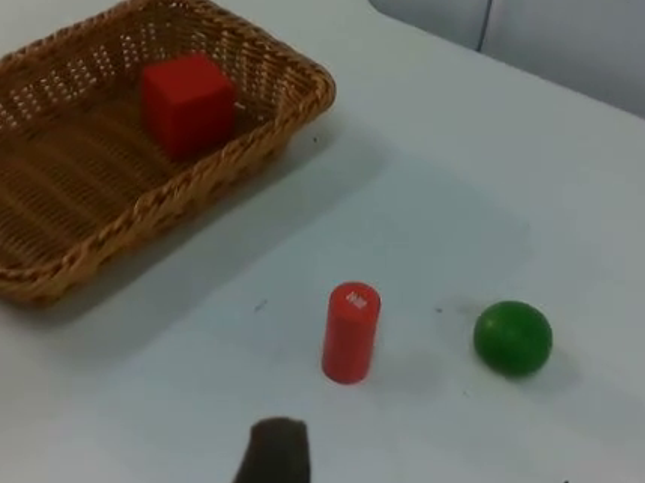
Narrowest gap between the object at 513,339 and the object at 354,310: 6.3 centimeters
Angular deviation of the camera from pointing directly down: 46°
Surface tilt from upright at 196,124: 1°
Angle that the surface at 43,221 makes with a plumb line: 89°
